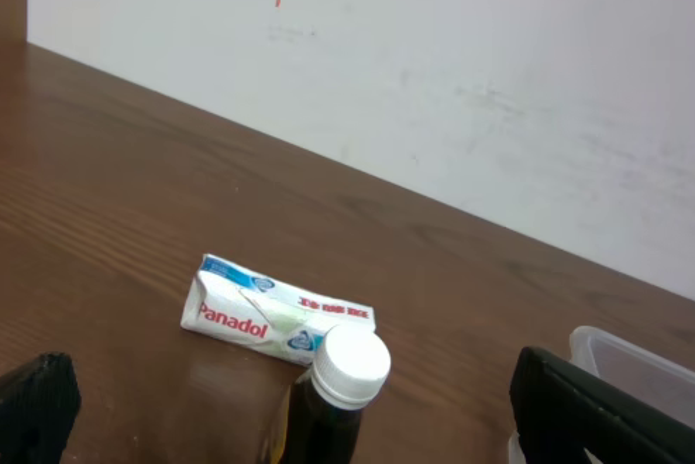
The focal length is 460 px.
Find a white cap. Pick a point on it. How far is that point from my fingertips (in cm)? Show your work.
Where the fingertips would meet: pixel (279, 373), depth ≈ 9.5 cm
White cap: pixel (351, 365), depth ≈ 18.3 cm
Forward = object depth - fingertip depth = 18.3 - 9.5 = 8.8 cm
Right of the fingertips ≈ 2.8 cm
Down from the fingertips ≈ 2.8 cm
Total distance = √(forward² + right² + down²) = √(8.8² + 2.8² + 2.8²) = 9.6 cm
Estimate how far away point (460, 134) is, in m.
0.572
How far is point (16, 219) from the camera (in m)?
0.362
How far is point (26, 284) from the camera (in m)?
0.311
